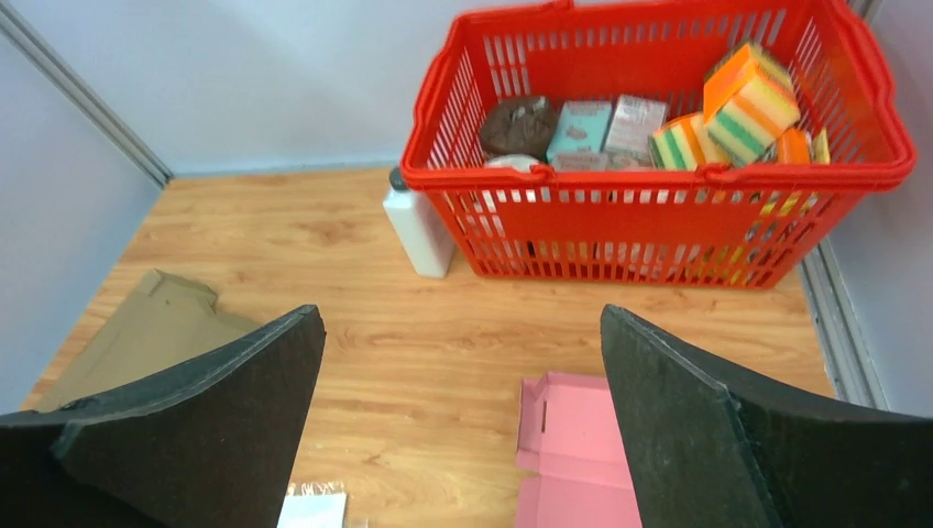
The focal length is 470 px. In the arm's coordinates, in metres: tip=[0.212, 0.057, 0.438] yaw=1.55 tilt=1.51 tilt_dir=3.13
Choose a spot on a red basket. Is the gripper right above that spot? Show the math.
Red basket: at (714, 226)
Going straight down, the gripper lands at: (542, 519)
Gap right in the picture ≈ 0.210 m
Gap up in the picture ≈ 0.238 m
Picture right, in the arm's axes = (cos(yaw), sin(yaw)) = (cos(1.55), sin(1.55)) = (0.021, 1.000)
Picture up, in the arm's axes = (-sin(yaw), cos(yaw)) = (-1.000, 0.021)
Move = gap right × picture right + gap up × picture up = 0.210 × (0.021, 1.000) + 0.238 × (-1.000, 0.021) = (-0.234, 0.215) m
New position = tip + move = (0.212, 0.057) + (-0.234, 0.215) = (-0.022, 0.272) m
Distance to move = √((-0.234)² + 0.215²) = 0.318 m
Lined up (within 0.02 m)? 0.318 ≥ 0.02, so no
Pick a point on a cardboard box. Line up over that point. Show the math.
Cardboard box: at (581, 494)
Going straight down, the gripper lands at: (542, 519)
Gap right in the picture ≈ 0.044 m
Gap up in the picture ≈ 0.022 m
Picture right, in the arm's axes = (cos(yaw), sin(yaw)) = (cos(1.55), sin(1.55)) = (0.021, 1.000)
Picture up, in the arm's axes = (-sin(yaw), cos(yaw)) = (-1.000, 0.021)
Move = gap right × picture right + gap up × picture up = 0.044 × (0.021, 1.000) + 0.022 × (-1.000, 0.021) = (-0.021, 0.044) m
New position = tip + move = (0.212, 0.057) + (-0.021, 0.044) = (0.191, 0.101) m
Distance to move = √((-0.021)² + 0.044²) = 0.049 m
Lined up to begin with (within 0.02 m)? 0.049 ≥ 0.02, so no
